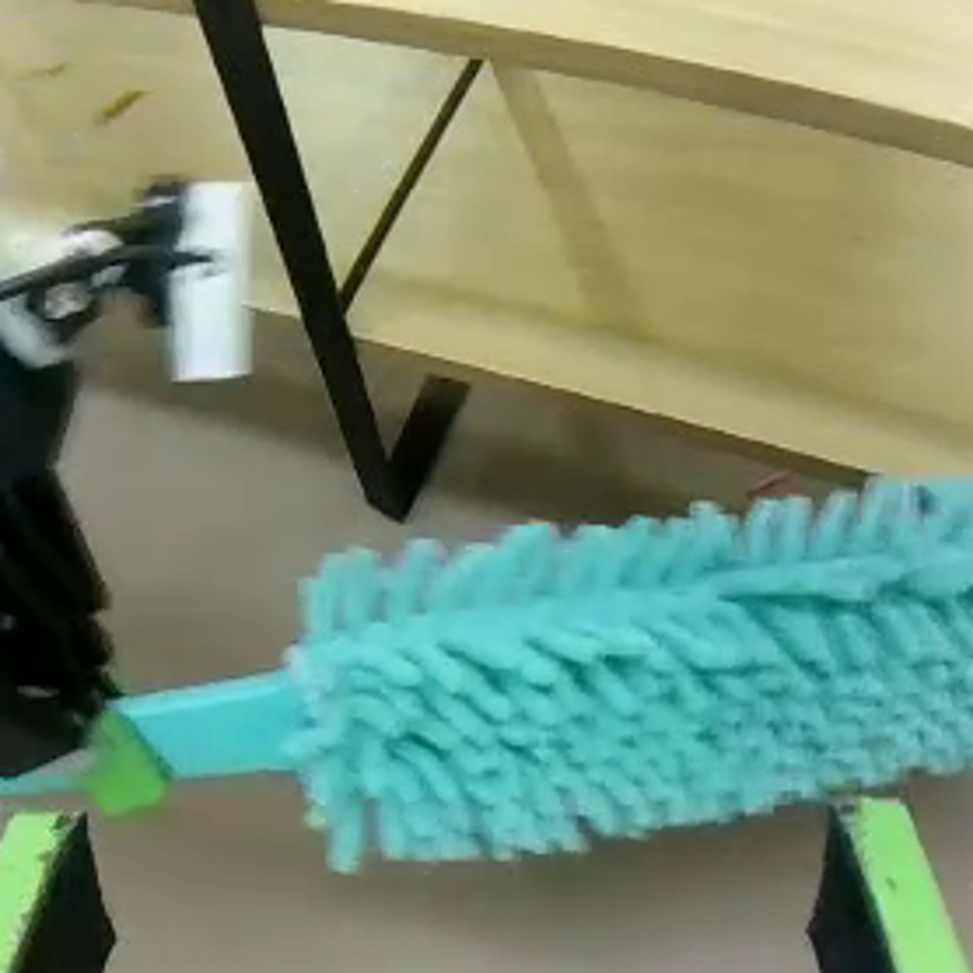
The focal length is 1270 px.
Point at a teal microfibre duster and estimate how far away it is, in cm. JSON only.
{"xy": [544, 687], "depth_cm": 35.4}
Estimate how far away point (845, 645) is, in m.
0.359
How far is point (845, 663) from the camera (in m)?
0.362
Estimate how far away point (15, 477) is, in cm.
29.6
